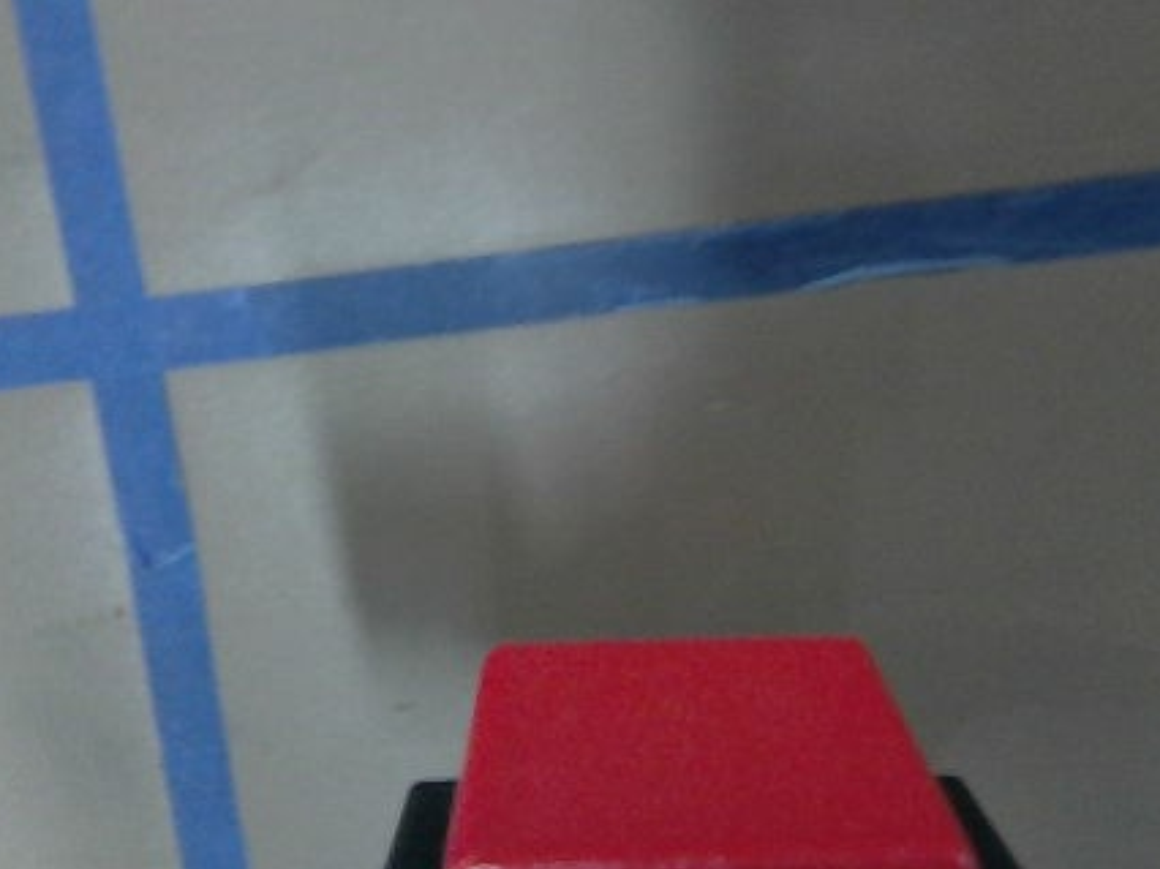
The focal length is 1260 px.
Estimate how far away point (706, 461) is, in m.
0.18
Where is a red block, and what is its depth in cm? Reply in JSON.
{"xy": [706, 840], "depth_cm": 12.4}
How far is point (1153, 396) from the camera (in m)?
0.17
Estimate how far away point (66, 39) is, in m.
0.17
